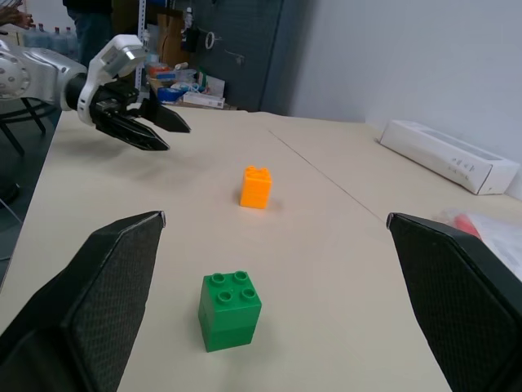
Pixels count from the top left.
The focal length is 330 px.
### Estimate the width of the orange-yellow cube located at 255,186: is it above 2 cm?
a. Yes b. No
a.

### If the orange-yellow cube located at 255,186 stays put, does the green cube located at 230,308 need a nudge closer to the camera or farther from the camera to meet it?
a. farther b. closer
a.

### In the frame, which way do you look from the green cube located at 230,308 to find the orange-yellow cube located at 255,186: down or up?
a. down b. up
b.

